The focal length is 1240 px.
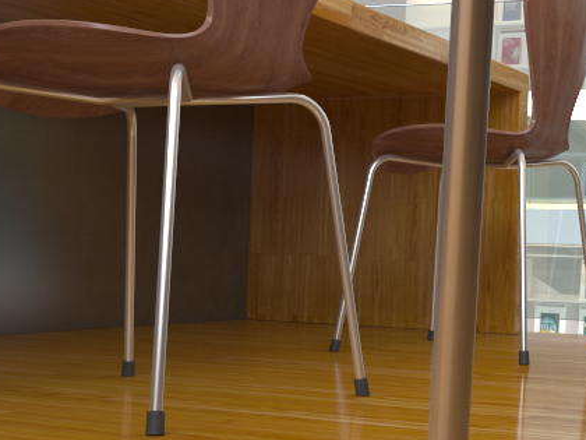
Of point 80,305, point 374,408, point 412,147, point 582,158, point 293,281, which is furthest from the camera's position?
point 293,281

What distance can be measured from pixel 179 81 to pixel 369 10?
0.96 metres

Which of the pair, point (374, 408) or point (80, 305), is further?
point (80, 305)

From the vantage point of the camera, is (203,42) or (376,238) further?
(376,238)

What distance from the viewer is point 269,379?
1.72 meters

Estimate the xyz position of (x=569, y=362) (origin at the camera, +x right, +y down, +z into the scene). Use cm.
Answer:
(47, 24, 208)

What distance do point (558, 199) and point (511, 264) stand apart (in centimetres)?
22

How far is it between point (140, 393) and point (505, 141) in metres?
0.88

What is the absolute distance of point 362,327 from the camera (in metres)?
2.94

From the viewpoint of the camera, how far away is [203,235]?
300 centimetres

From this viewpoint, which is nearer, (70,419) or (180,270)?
(70,419)

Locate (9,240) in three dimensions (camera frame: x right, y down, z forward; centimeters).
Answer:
(-54, 4, 247)

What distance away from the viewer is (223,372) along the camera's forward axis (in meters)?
1.80

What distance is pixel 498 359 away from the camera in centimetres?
211

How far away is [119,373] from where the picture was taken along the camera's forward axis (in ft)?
5.77

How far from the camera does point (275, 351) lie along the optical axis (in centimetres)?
219

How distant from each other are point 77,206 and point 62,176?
0.08 m

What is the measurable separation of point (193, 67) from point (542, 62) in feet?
3.14

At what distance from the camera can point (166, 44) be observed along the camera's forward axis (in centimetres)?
129

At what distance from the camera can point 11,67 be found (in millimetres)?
1413

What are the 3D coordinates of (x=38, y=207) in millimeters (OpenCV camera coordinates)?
(-498, -25, 2533)

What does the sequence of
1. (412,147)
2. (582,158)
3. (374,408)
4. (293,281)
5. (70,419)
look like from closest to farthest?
(70,419) < (374,408) < (412,147) < (582,158) < (293,281)

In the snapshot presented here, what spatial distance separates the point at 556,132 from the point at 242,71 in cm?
100
